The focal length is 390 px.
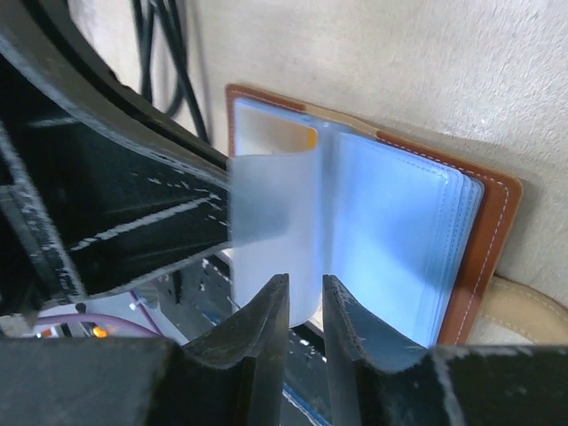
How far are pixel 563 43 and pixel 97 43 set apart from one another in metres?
0.332

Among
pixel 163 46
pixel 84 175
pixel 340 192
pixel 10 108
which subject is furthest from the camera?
pixel 163 46

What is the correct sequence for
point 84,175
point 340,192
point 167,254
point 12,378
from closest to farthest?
point 12,378
point 84,175
point 167,254
point 340,192

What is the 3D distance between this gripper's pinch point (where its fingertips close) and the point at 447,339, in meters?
0.066

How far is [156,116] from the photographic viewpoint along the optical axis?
14.0cm

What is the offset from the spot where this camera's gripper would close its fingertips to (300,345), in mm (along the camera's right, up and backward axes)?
(4, -61, -110)

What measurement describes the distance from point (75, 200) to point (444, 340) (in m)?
0.149

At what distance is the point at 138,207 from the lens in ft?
0.449

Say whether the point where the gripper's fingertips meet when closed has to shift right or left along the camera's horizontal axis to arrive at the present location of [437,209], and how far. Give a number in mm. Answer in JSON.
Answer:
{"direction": "right", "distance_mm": 48}

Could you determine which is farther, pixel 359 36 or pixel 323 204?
pixel 323 204

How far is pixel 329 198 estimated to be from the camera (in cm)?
17.9

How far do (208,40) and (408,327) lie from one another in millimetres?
185

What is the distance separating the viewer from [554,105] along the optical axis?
11.0 cm

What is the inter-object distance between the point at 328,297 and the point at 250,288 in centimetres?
5.2

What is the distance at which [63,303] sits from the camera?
0.442 ft

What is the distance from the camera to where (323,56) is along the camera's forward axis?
166mm

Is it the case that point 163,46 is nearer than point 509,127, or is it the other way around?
point 509,127

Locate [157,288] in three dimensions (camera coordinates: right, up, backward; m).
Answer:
(-0.130, -0.079, -0.406)

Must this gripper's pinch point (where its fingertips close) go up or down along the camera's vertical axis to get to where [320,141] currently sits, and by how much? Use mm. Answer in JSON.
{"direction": "up", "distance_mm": 60}

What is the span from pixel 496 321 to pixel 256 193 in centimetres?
10.8

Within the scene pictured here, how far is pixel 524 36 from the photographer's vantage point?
110 mm

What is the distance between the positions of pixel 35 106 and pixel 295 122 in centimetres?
10.4

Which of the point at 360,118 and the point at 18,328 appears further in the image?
the point at 360,118

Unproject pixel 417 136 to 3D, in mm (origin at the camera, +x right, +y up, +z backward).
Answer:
(52, 30, -147)

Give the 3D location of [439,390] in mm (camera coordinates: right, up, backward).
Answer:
(13, -15, -31)

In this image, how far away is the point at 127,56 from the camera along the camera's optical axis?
295mm

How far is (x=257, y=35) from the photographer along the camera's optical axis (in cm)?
19.1
